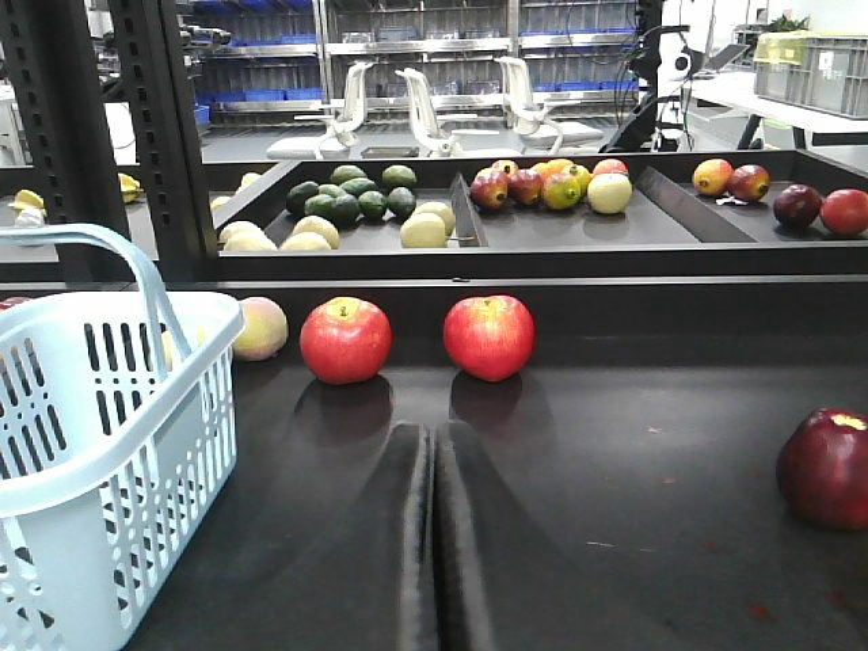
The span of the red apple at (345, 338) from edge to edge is 3.8 in.
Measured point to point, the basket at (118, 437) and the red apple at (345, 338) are 13.3 in apart.
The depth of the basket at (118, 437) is 14.5 in.
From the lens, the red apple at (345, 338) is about 27.3 in away.
